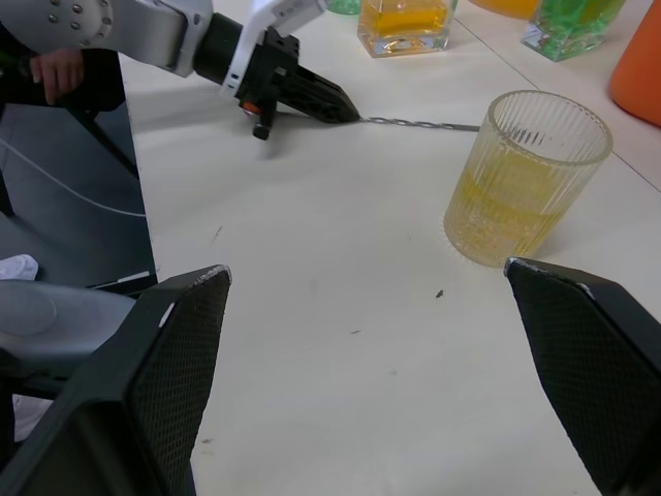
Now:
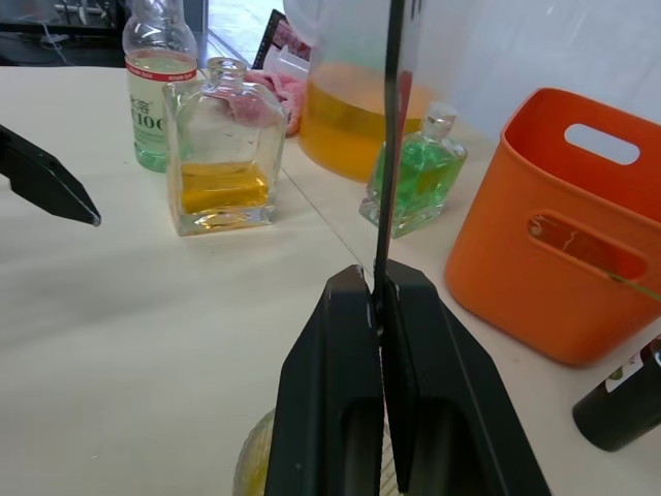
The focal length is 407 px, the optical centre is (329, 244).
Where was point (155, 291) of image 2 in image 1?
[366, 91]
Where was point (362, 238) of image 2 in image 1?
[525, 61]
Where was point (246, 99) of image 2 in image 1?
out of view
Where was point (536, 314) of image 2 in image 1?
out of view
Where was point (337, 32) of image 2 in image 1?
out of view
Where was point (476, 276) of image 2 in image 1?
[648, 72]
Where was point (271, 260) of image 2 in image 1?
[448, 76]
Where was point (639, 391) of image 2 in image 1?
out of view
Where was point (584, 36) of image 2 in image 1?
out of view
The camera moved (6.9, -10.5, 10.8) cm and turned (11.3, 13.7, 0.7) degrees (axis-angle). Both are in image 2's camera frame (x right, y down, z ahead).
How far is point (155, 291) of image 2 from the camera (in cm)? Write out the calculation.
Match in image 1: (366, 91)
Lens distortion: small
Without the rotation = (366, 91) rotated by (-11.3, -13.7, -0.7) degrees = (267, 177)
Parallax in y = 177 - 291 = -114 px
Pixels from centre = 177 - 244 = -67 px
Depth = (focal length * move down - pixels from centre * move ahead) / parallax = (407 * (-10.5) - (-67) * 10.8) / (-114) = (-4273.5 - (-723.6)) / (-114) = -3549.9 / (-114) = 31.1 cm
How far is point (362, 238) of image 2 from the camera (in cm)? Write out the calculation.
Match in image 1: (525, 61)
Lens distortion: small
Without the rotation = (525, 61) rotated by (-11.3, -13.7, -0.7) degrees = (406, 159)
Parallax in y = 159 - 238 = -79 px
Pixels from centre = 159 - 244 = -85 px
Depth = (focal length * move down - pixels from centre * move ahead) / parallax = (407 * (-10.5) - (-85) * 10.8) / (-79) = (-4273.5 - (-918)) / (-79) = -3355.5 / (-79) = 42.5 cm
